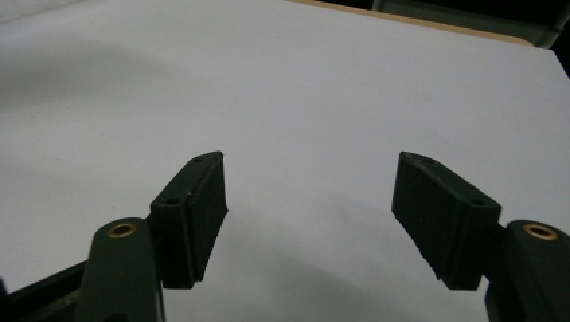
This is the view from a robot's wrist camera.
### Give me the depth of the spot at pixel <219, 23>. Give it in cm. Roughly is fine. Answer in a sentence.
The distance between the lens and the spot at pixel <219, 23> is 32 centimeters.

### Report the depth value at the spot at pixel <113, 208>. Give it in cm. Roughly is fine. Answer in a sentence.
The distance between the lens and the spot at pixel <113, 208> is 14 centimeters.

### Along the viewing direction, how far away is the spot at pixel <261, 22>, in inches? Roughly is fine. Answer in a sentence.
The z-distance from the camera to the spot at pixel <261, 22> is 13 inches.

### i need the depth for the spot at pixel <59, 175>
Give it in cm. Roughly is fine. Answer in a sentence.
Seen from the camera, the spot at pixel <59, 175> lies at a depth of 15 centimeters.

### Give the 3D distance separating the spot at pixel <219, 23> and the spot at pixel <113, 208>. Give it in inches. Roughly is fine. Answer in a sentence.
Measured in 3D, the distance from the spot at pixel <219, 23> to the spot at pixel <113, 208> is 10 inches.

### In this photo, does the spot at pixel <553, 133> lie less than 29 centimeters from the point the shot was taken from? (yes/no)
Yes

